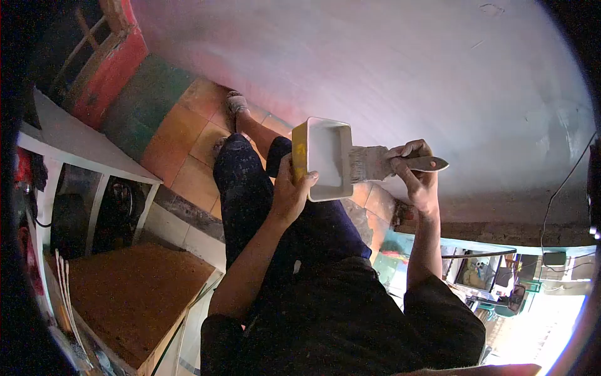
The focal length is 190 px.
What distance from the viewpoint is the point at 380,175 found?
0.336 metres

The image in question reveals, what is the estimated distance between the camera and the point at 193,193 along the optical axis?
32.04 inches

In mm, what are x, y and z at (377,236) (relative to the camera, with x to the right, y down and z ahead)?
(434, 297, 1126)

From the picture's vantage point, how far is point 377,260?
1157 mm

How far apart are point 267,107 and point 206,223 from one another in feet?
2.163

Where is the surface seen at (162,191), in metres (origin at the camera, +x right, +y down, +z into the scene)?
(-0.726, 0.016, 0.762)

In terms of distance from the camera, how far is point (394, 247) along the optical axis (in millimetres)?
1156

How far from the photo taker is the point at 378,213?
1148 mm

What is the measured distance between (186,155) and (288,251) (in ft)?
2.404

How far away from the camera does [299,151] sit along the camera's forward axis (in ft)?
1.187

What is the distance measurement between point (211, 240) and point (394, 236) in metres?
1.106

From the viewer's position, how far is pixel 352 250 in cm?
45.4

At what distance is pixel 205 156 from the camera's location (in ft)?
2.712

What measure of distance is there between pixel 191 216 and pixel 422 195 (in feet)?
3.067

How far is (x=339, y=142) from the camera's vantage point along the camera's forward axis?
1.339 ft

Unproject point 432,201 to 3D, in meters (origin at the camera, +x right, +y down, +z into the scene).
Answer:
(0.222, 0.023, 0.292)
